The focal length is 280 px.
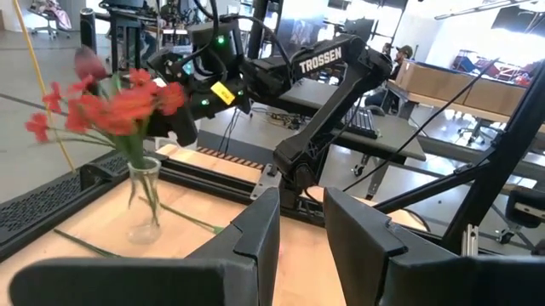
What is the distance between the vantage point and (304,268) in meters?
0.498

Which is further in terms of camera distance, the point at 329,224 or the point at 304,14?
the point at 304,14

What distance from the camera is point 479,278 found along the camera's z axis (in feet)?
0.115

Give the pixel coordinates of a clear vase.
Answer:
[143, 201]

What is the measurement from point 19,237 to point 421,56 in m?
4.717

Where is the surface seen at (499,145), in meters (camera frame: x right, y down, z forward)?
(0.404, -0.018, 0.491)

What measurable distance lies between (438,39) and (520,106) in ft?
13.902

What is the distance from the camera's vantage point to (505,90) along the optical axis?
190.6cm

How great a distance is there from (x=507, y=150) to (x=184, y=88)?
1.844 ft

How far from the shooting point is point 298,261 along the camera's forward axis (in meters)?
0.509

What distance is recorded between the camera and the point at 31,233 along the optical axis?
426mm

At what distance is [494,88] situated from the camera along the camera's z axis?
75.39 inches

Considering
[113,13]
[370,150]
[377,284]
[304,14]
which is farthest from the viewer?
[113,13]

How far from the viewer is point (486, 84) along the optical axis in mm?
1917

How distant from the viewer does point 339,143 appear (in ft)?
3.570

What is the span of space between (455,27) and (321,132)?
4387 mm

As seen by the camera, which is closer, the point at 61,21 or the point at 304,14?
the point at 304,14

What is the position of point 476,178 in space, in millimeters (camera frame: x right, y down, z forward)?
(384, 43, 520)
